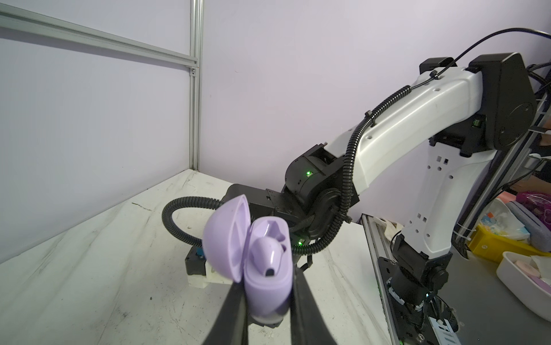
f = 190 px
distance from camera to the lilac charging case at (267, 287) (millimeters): 73
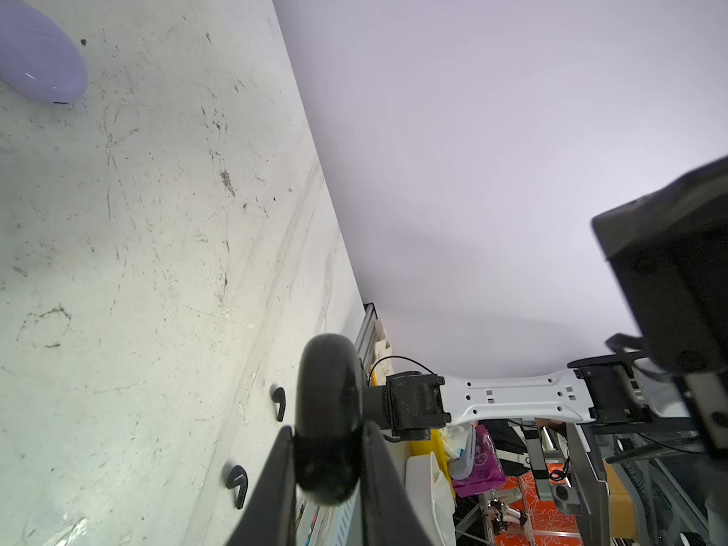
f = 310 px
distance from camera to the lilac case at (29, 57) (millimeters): 148
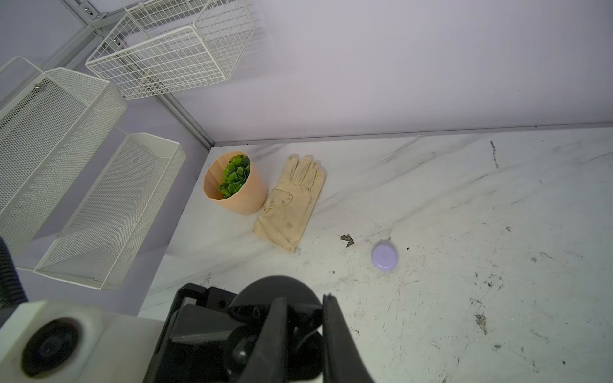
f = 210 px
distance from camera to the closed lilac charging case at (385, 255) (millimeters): 448
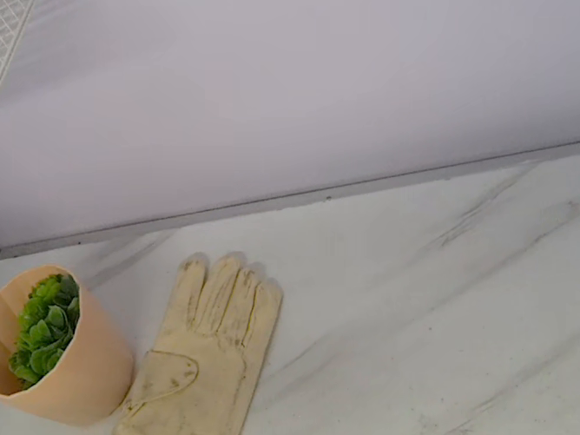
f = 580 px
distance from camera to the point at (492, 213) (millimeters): 584
